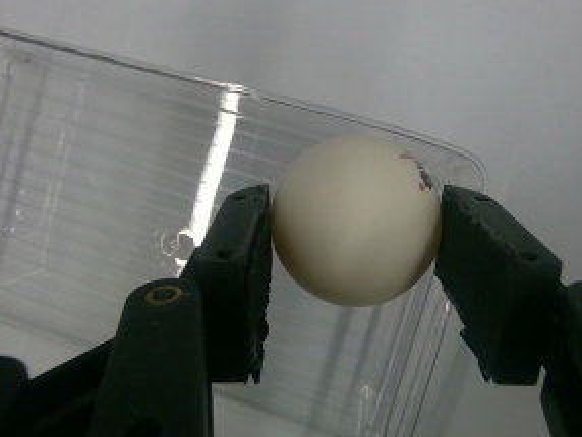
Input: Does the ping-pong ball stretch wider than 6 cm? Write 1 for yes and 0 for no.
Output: 0
